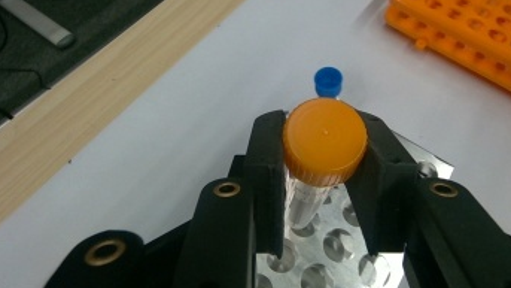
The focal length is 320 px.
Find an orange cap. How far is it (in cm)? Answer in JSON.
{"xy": [324, 127], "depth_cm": 9.3}
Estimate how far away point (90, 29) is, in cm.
121.3
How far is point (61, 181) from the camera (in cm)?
27.2
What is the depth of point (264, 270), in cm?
17.9
